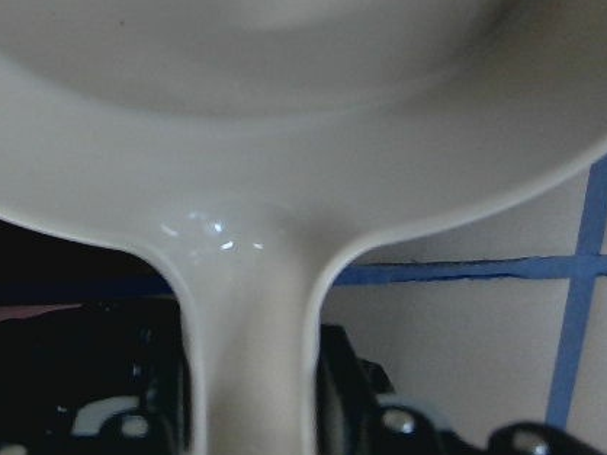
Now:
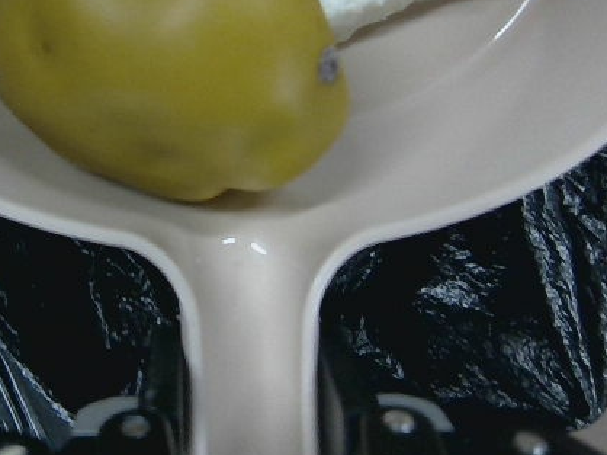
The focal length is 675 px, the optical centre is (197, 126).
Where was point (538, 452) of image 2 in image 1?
on the gripper
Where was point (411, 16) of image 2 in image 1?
out of view
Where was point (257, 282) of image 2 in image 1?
moved
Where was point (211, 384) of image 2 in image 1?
moved
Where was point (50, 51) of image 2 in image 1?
out of view
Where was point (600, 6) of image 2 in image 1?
out of view
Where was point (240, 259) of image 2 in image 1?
moved
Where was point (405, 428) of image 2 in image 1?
on the gripper
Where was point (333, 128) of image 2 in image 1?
out of view
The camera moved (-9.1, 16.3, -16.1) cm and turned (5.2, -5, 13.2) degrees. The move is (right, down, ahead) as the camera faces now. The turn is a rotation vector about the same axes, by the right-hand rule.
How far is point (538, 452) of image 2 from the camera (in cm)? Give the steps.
Match in image 1: it moves with the camera, so can't triangulate
Depth by eye ≈ 10.2 cm
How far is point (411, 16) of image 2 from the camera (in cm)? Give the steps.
Match in image 1: out of view, so can't triangulate
Depth by eye ≈ 18.6 cm
